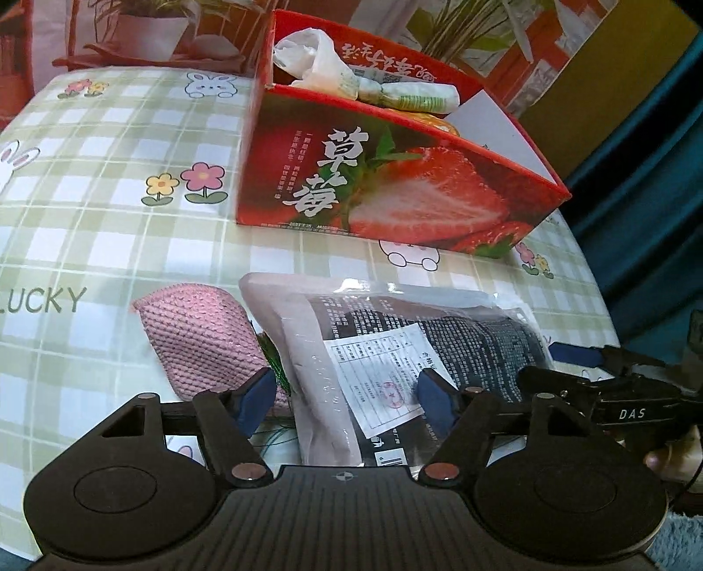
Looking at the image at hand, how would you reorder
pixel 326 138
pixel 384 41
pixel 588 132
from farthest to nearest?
pixel 588 132
pixel 384 41
pixel 326 138

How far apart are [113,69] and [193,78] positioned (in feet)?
0.474

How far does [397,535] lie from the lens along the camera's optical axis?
1.64 inches

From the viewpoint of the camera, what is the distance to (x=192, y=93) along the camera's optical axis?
0.307m

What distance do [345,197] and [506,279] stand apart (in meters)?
0.206

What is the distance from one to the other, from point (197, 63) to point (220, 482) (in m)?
0.583

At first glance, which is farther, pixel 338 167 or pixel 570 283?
pixel 570 283

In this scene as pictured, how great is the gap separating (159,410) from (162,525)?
0.147 ft

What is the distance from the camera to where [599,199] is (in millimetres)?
622

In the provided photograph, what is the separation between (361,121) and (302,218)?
0.091 m

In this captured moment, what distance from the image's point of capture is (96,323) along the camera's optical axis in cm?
15.3

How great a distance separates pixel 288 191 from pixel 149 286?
0.113 m

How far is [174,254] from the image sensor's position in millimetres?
199

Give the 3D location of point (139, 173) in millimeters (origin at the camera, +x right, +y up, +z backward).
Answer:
(-172, 98, -221)

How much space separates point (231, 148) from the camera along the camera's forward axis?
0.901 feet

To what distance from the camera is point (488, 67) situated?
18.07 inches

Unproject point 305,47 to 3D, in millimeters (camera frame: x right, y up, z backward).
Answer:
(-41, 243, -259)

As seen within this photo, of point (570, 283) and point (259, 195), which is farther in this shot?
point (570, 283)

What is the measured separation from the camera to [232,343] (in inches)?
5.58

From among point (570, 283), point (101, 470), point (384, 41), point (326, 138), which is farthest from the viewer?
point (570, 283)

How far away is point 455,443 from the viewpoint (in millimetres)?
68

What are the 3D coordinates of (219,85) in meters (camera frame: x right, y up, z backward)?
(-0.162, 0.262, -0.336)

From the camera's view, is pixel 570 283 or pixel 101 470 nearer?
pixel 101 470
